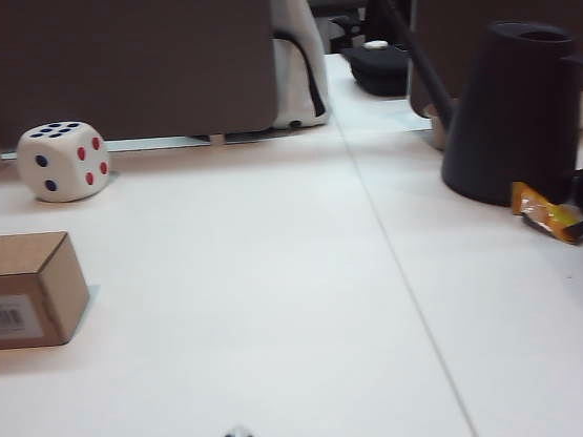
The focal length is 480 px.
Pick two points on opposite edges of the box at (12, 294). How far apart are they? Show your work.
Actual size ≈ 9.0 cm
Opposite edges: (9, 235), (16, 347)
Size in pixels = √((16 − 9)² + (347 − 235)²) = 112 px
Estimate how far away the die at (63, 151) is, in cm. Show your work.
Actual size ≈ 10.2 cm
Opposite edges: (63, 122), (63, 201)
Size in pixels = 201 − 122 = 79 px
Depth = focal length × actual size ÷ size in pixels = 480 × 10.2 ÷ 79 = 62.0 cm
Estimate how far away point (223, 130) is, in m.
0.729
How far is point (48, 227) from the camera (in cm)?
54.6
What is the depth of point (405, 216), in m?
0.511
